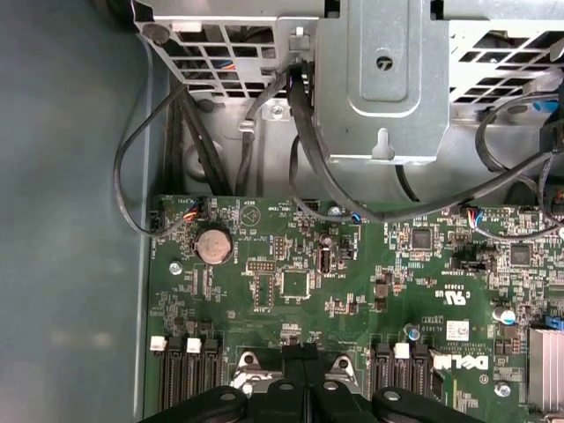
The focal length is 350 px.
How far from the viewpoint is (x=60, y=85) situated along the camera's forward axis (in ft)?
0.435

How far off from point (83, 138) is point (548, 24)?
191mm

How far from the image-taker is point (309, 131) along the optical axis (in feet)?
0.451

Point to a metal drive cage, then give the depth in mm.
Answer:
(379,79), 128 mm

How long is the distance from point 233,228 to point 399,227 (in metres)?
0.099

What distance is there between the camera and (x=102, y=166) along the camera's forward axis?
6.40 inches

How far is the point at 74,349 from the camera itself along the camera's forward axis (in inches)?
5.72

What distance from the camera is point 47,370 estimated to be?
12.9 centimetres

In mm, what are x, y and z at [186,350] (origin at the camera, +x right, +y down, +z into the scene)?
(-54, 77, 199)

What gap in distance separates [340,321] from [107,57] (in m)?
0.186

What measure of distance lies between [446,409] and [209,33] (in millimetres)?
158

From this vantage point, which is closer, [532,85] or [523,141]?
[532,85]

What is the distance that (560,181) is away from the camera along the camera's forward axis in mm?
211

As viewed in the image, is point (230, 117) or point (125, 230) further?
point (230, 117)

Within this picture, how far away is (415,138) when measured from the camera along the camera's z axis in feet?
0.417

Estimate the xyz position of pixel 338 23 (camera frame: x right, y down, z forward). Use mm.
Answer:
(22, -72, 130)

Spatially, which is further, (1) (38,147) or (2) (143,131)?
(2) (143,131)

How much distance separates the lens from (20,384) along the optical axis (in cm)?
11.7
